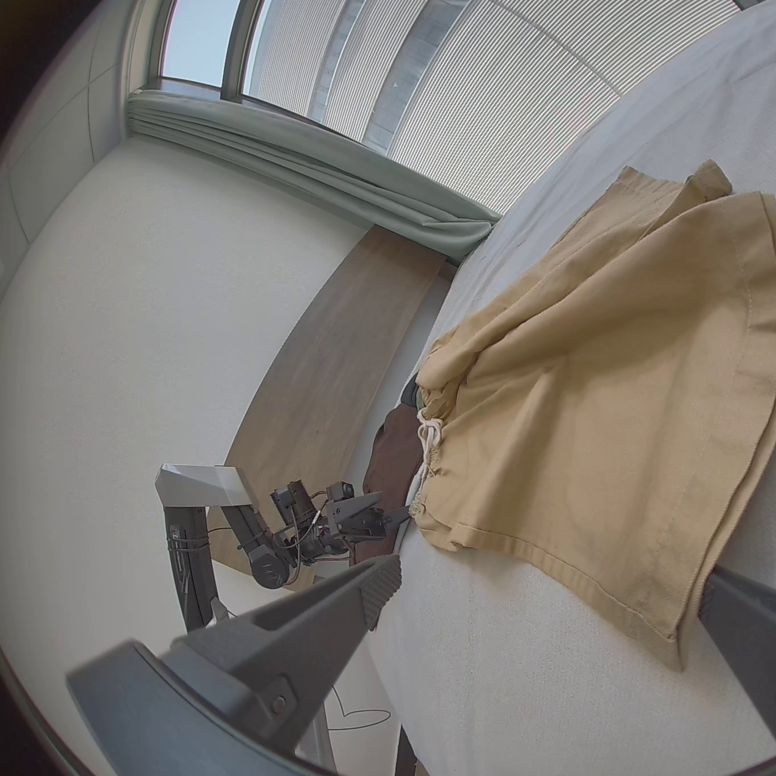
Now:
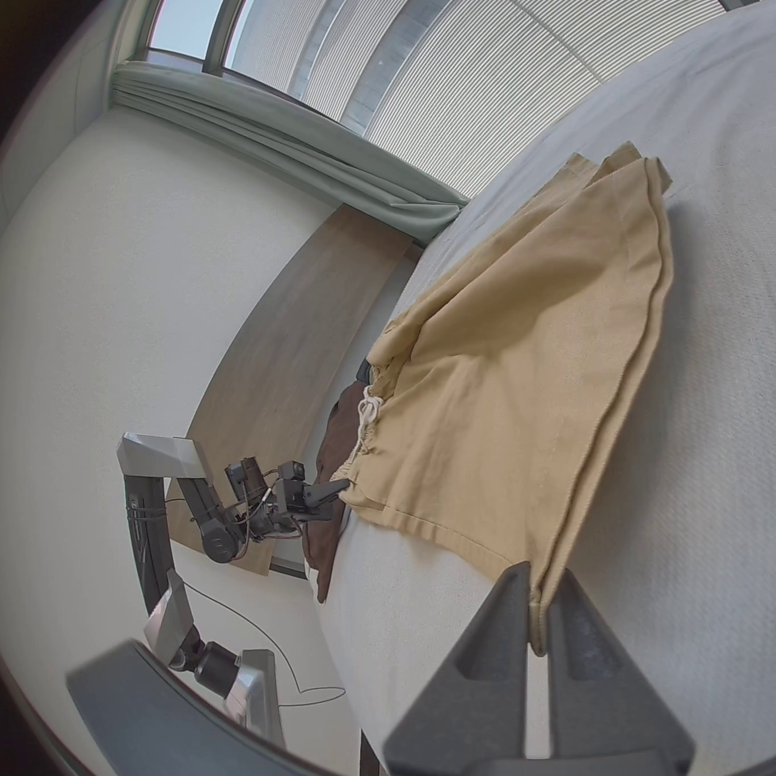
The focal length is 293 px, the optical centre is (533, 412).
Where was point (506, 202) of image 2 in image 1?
[550, 218]
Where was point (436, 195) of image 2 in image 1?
[466, 213]
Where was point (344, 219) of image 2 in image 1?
[376, 240]
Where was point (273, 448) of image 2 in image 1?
[316, 469]
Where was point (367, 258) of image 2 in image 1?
[402, 278]
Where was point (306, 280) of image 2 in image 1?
[343, 302]
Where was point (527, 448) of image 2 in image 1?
[648, 502]
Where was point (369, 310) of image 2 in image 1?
[407, 329]
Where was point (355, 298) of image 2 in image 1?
[392, 318]
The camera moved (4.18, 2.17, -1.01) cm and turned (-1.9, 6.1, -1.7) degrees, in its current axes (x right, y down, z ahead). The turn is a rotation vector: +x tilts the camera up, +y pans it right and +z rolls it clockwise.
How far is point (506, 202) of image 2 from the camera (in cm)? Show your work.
Match in image 1: (550, 218)
Lens distortion: too large to triangulate
Depth by eye ≈ 47.7 cm
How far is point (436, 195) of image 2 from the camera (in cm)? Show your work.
Match in image 1: (466, 213)
Lens distortion: too large to triangulate
Depth by eye ≈ 101.6 cm
